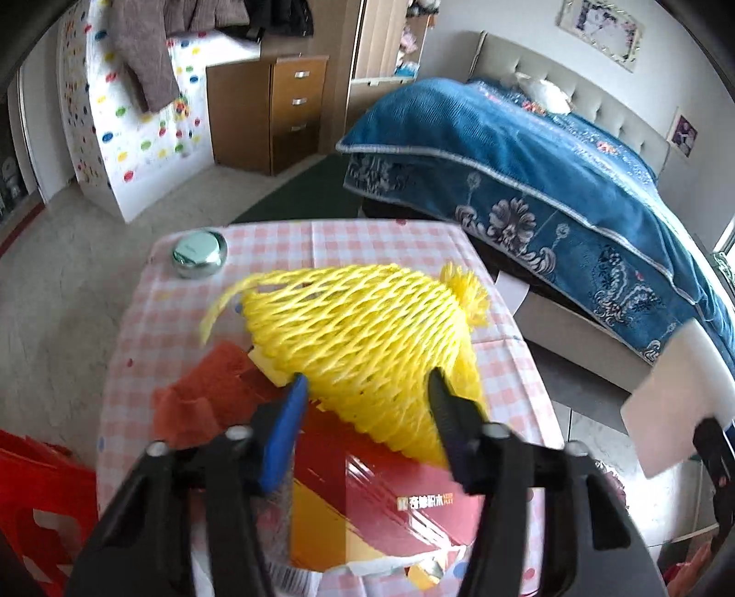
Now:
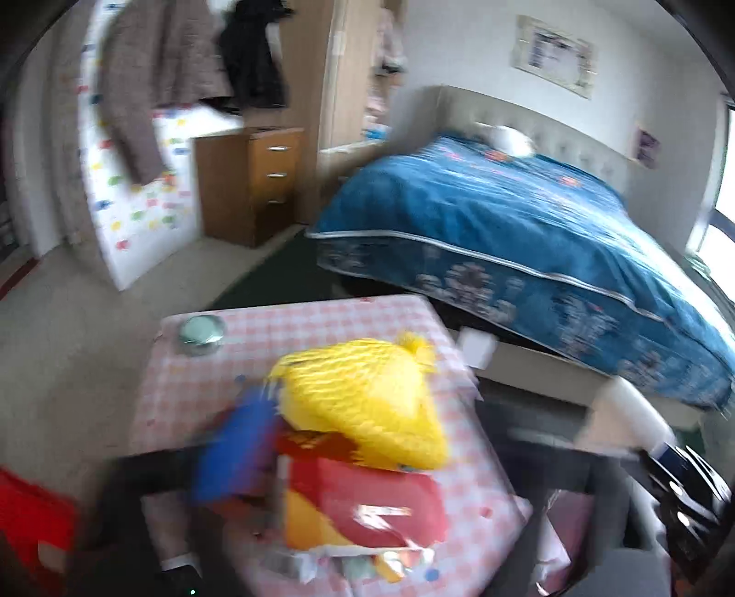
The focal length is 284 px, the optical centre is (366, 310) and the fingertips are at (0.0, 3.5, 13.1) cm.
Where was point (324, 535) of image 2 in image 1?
[349, 548]
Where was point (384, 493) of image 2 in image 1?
[419, 477]
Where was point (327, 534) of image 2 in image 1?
[353, 547]
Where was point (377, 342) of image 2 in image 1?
[413, 271]
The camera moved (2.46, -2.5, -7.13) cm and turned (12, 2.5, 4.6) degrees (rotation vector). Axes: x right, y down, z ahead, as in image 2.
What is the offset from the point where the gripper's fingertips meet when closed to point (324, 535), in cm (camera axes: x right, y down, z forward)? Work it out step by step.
Same point in image 1: (349, 548)
Lens distortion: large, but it mostly cancels out here
Corrected for the turn = (349, 548) rotated by (-12, -2.5, -4.6) degrees = (358, 675)
Parallax in y = 675 − 535 = 140 px
Pixels from centre = 675 − 310 = 365 px
Depth = (focal length × move down − pixels from centre × move ahead) ÷ parallax = (284 × (-2.5) − 365 × (-7.13)) ÷ 140 = (-710 − (-2602.45)) ÷ 140 = 1892.45 ÷ 140 = 13.5 cm
Right of the camera ≈ -2.6 cm
Down from the camera ≈ 14.1 cm
From the fingertips = (right, down, depth) − fingertips = (-2.6, 14.1, 13.5) − (0.0, 3.5, 13.1) = (-2.6, 10.6, 0.4) cm
Would the fingertips close on that exact spot? no
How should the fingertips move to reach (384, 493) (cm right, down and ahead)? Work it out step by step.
Same point in image 1: (419, 477)
Lens distortion: too large to triangulate
Depth by eye ≈ 19.3 cm
Right of the camera ≈ 1.4 cm
Down from the camera ≈ 14.7 cm
From the fingertips = (right, down, depth) − fingertips = (1.4, 14.7, 19.3) − (0.0, 3.5, 13.1) = (1.4, 11.2, 6.2) cm
Would the fingertips close on that exact spot? no
